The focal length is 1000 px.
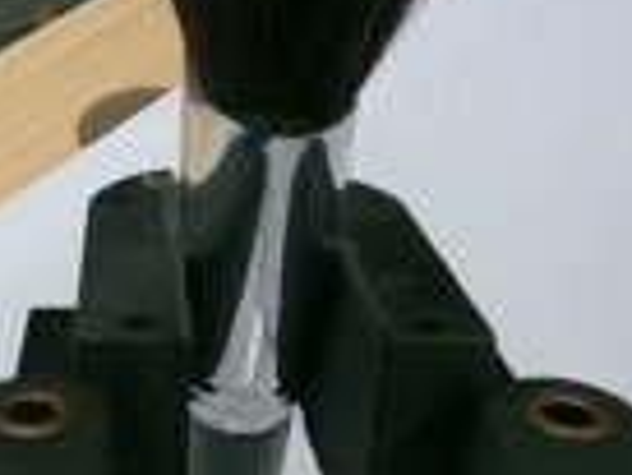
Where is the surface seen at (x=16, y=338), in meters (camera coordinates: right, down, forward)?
(-0.087, 0.029, 0.281)

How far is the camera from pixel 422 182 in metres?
0.34

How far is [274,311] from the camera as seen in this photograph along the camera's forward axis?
0.09 meters

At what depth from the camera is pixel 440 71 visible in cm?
37.7

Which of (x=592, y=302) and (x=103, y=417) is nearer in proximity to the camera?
(x=103, y=417)

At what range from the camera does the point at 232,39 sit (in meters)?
0.07

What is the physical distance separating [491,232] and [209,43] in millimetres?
250

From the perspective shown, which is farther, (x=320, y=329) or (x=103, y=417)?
(x=320, y=329)

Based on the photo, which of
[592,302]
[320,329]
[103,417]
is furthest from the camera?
[592,302]

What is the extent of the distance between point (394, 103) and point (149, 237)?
0.909 ft

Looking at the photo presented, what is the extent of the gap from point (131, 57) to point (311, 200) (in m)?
0.35

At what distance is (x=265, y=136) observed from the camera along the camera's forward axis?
0.08 m

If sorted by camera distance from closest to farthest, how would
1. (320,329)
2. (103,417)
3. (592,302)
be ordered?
(103,417)
(320,329)
(592,302)

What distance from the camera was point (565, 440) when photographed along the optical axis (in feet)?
0.24

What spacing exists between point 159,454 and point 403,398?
20 millimetres

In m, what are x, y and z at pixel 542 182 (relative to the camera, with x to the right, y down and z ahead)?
(0.071, -0.018, 0.337)

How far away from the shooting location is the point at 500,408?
76 mm

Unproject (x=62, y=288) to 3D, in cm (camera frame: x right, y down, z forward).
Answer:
(-7.7, 1.5, 29.6)

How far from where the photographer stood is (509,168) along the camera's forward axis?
0.34 metres

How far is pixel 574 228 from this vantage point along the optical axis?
32.2 centimetres

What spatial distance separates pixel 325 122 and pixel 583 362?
0.720 ft
